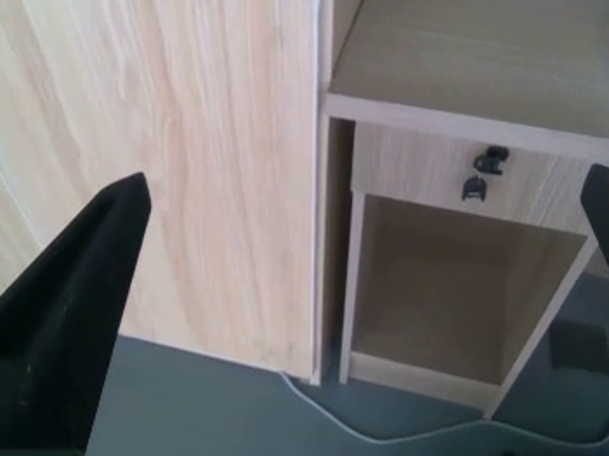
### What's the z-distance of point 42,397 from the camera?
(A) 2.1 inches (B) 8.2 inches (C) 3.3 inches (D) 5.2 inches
C

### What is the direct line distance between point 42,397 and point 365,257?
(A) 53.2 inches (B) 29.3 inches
B

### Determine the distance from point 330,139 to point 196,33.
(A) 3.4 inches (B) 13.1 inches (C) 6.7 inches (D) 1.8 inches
C

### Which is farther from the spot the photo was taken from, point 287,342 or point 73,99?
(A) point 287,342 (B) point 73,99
A

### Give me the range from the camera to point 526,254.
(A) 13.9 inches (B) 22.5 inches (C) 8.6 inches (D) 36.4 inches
D

